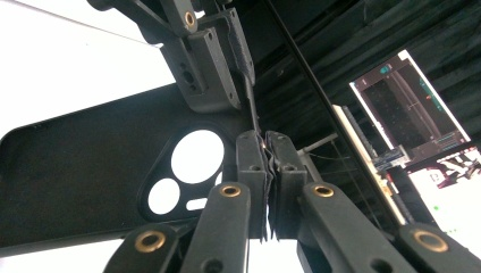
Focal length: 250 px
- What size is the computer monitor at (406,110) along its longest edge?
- 0.598 metres
